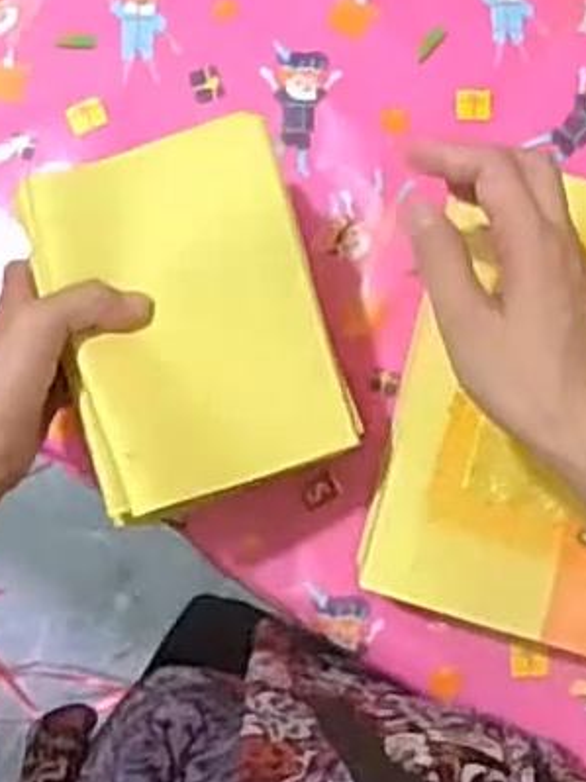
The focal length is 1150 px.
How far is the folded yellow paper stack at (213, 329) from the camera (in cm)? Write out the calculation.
Edges: (137, 146), (242, 489)
Real size ≈ 16.4 cm
Apparent size = √((242 - 137)² + (489 - 146)²) = 359 px
Distance = focal length · real size / apparent size = 1150 · 16.4 / 359 = 52.5 cm
